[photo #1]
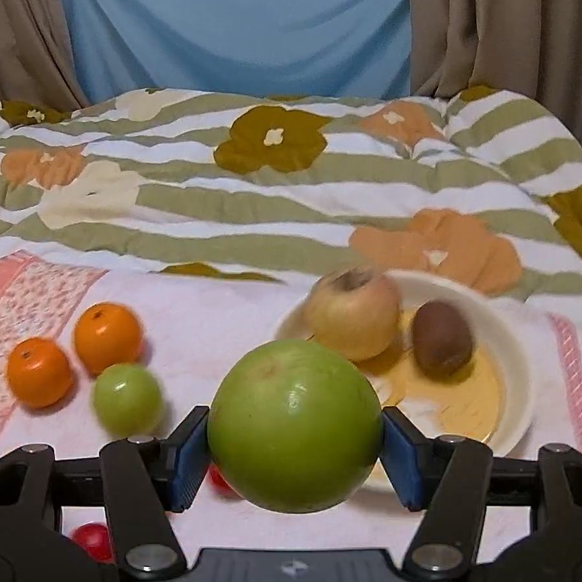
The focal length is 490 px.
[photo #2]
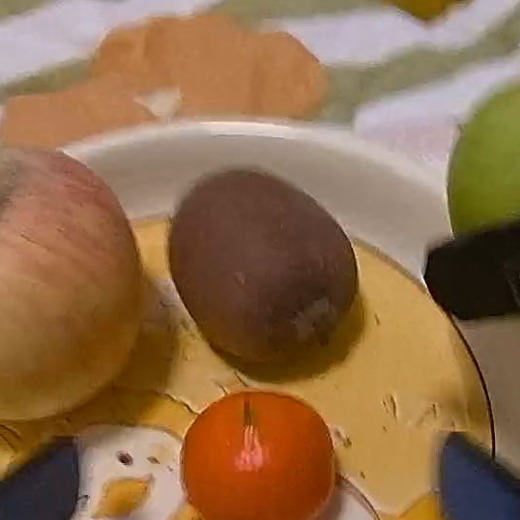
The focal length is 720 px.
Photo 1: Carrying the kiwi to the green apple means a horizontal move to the left in the frame.
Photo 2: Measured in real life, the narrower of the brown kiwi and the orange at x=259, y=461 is the orange.
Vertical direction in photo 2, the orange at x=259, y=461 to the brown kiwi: up.
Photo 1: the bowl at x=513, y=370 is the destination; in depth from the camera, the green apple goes farther
